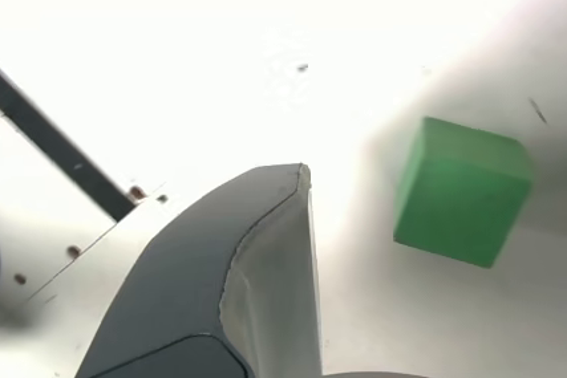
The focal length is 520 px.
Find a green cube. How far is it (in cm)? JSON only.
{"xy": [464, 190], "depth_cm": 18.3}
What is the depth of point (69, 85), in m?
0.243
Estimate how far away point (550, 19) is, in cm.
18.7
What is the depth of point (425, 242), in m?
0.196
